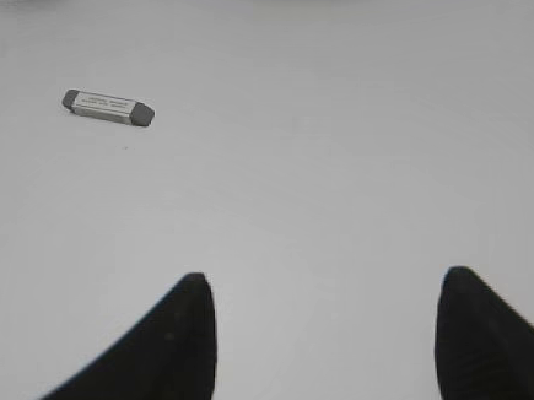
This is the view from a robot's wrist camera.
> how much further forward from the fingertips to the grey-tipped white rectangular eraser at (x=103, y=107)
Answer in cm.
around 33.3 centimeters
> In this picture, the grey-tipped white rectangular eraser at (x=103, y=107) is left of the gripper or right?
left
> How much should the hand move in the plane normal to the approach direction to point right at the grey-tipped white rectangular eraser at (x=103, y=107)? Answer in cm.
left: 15.8 centimeters; down: 5.3 centimeters
